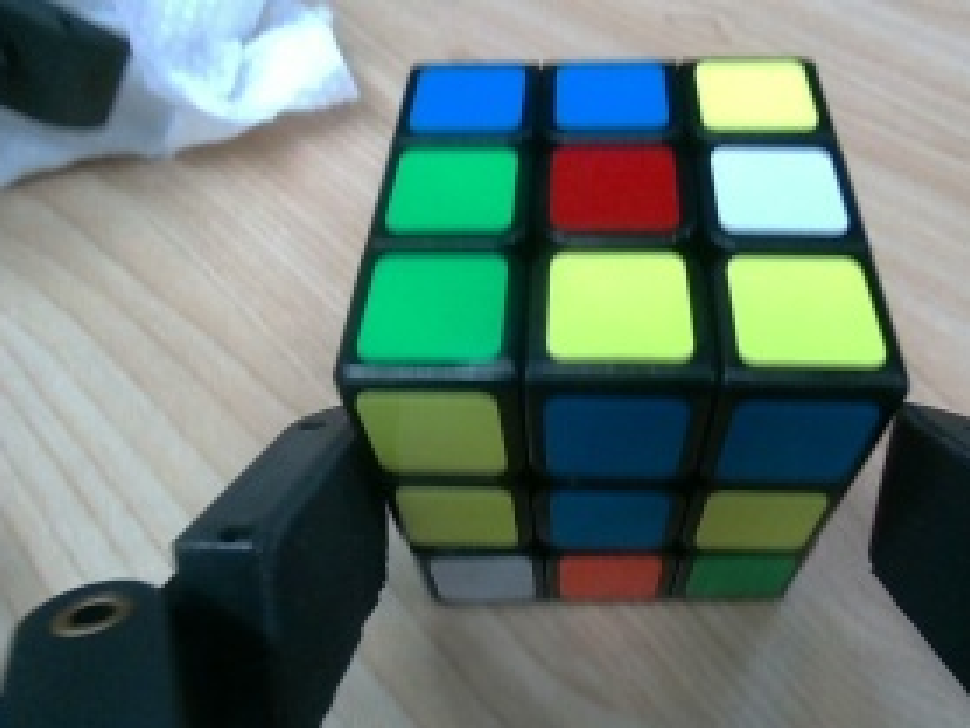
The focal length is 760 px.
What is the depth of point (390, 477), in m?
0.081
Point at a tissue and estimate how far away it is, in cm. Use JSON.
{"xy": [232, 61], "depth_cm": 17.5}
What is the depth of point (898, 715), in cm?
10.7
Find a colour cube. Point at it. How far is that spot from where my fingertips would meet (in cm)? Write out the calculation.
Where the fingertips would meet: at (615, 464), depth ≈ 11.2 cm
Colour cube: at (621, 376), depth ≈ 6.7 cm
Ahead = object depth - fingertip depth = 6.7 - 11.2 = -4.5 cm
Right of the fingertips ≈ -0.3 cm
Down from the fingertips ≈ -1.0 cm
Straight-line distance = √(ahead² + right² + down²) = √((-4.5)² + (-0.3)² + (-1.0)²) = 4.6 cm
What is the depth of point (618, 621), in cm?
11.6
